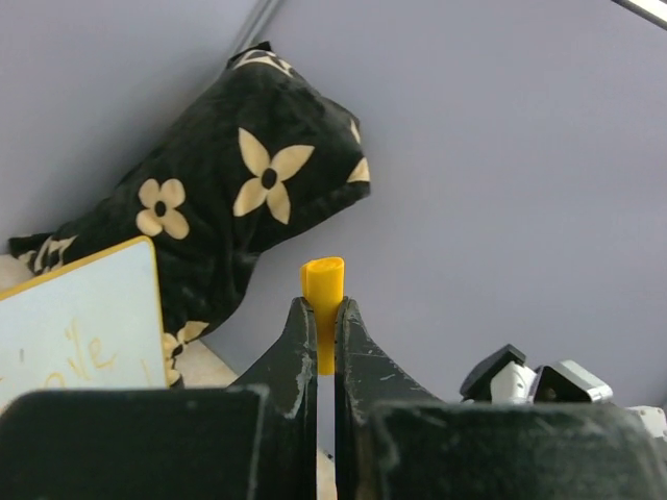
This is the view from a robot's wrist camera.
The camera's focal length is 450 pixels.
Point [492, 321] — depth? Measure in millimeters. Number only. 824
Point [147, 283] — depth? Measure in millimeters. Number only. 571
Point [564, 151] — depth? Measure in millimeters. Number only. 763
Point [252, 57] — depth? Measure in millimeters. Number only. 811
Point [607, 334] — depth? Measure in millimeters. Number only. 777
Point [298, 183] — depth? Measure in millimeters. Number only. 740
